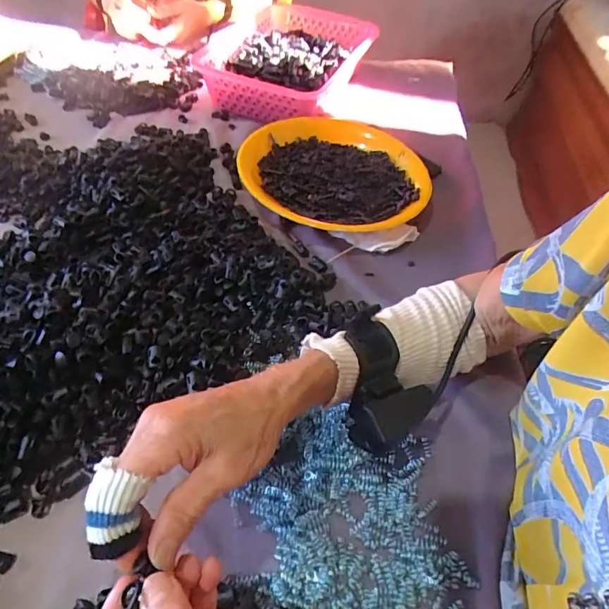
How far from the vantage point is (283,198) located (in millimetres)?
538

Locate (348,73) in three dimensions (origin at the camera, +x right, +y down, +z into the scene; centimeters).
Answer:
(7.6, -39.9, 75.8)

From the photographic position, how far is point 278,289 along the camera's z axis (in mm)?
440

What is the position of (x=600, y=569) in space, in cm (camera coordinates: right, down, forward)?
(16.4, 14.6, 24.2)

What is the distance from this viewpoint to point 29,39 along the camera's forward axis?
932 mm

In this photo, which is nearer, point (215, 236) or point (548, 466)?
point (548, 466)

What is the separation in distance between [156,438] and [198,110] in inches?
24.44

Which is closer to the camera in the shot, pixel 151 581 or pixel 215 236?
pixel 151 581

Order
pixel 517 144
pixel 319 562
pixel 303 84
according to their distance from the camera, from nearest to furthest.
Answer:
pixel 319 562, pixel 303 84, pixel 517 144

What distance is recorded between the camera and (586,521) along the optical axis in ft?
0.840

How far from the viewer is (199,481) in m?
0.225

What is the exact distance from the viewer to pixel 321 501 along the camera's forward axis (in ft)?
1.138

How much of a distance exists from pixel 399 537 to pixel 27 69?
88.0 cm

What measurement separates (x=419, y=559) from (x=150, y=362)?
26.2 centimetres

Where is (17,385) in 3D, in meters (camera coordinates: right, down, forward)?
(-0.230, 0.065, 0.351)

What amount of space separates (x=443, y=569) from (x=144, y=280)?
1.184 feet

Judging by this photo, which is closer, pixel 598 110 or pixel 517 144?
pixel 598 110

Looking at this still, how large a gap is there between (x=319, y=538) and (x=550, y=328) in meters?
0.226

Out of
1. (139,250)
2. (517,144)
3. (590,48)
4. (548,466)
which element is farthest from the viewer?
(517,144)

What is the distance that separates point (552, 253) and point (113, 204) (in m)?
0.435

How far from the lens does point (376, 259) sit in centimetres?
52.0

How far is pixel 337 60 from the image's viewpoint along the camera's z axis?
692mm

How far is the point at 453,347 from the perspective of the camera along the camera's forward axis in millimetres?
354
